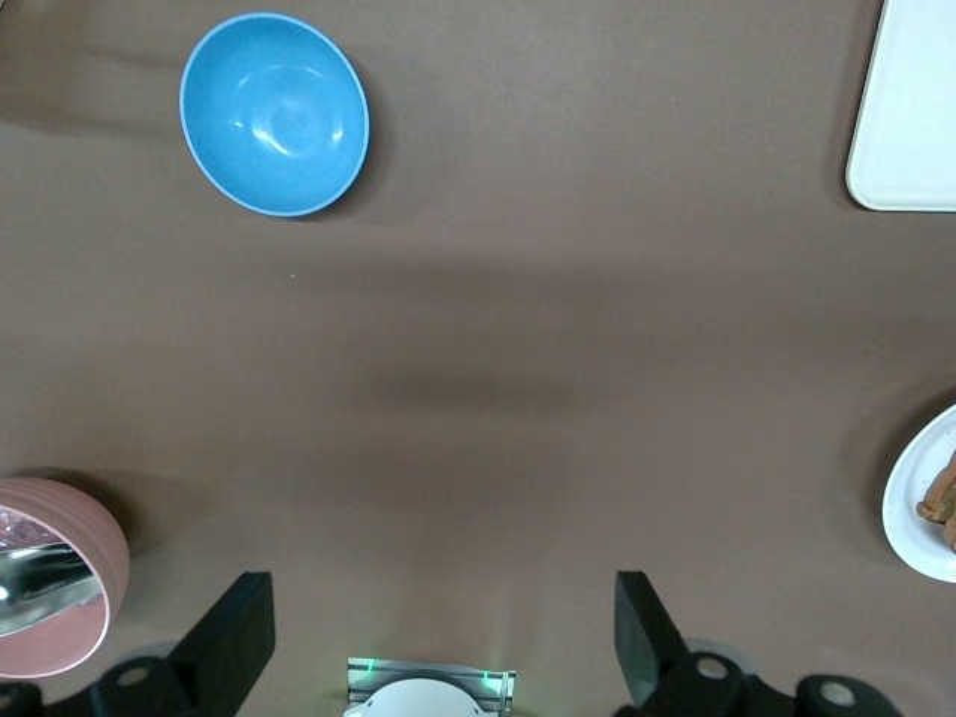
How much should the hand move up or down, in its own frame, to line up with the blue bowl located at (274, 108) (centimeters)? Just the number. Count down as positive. -23.5
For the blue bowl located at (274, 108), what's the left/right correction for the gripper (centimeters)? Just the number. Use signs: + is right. -15.1
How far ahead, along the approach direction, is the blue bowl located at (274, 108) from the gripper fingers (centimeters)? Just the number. 30.0
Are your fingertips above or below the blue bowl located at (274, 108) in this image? below
